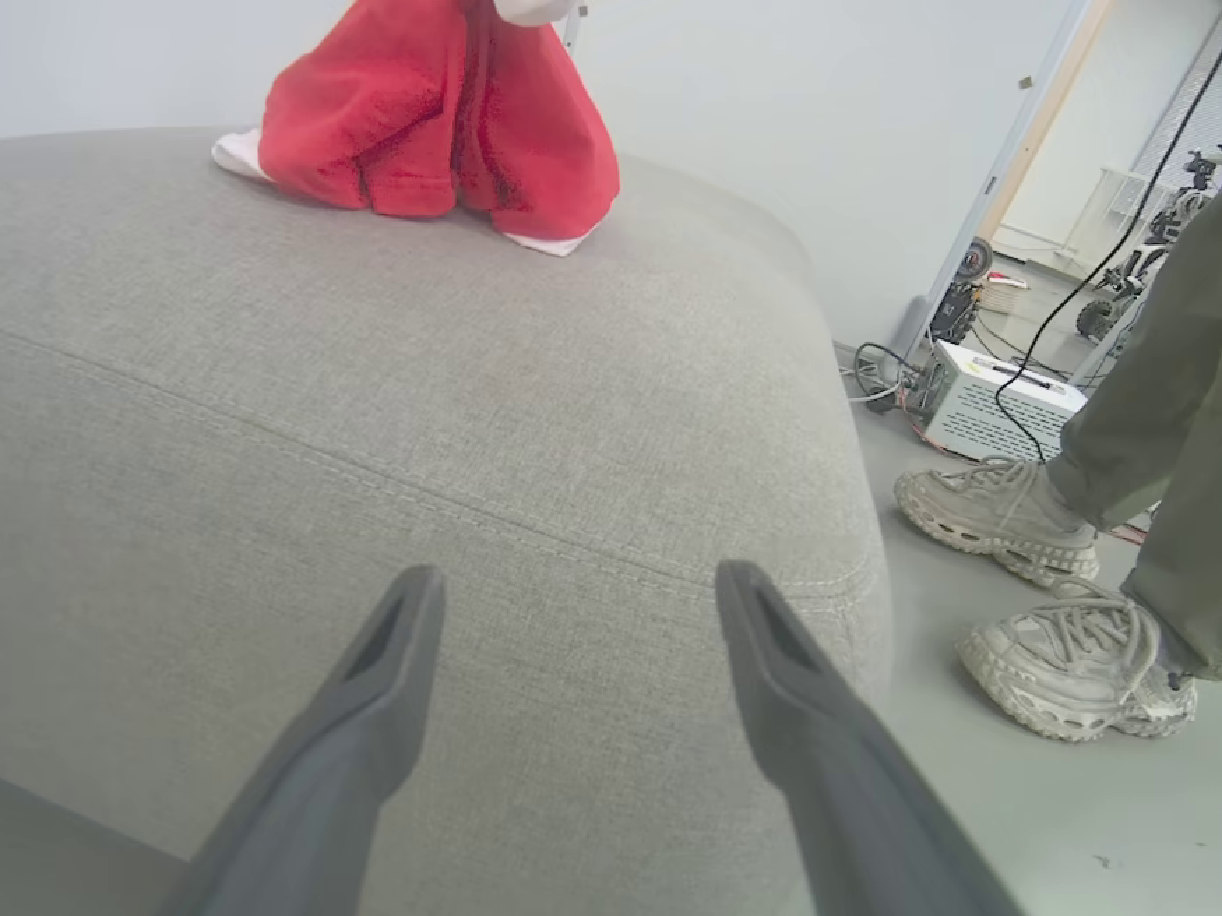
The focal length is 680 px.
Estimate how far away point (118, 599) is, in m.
0.224
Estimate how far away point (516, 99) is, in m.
0.318
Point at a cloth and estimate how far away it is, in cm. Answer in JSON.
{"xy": [428, 113], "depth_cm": 31.0}
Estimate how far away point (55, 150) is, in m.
0.306
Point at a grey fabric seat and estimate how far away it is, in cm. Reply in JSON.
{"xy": [118, 395], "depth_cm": 21.4}
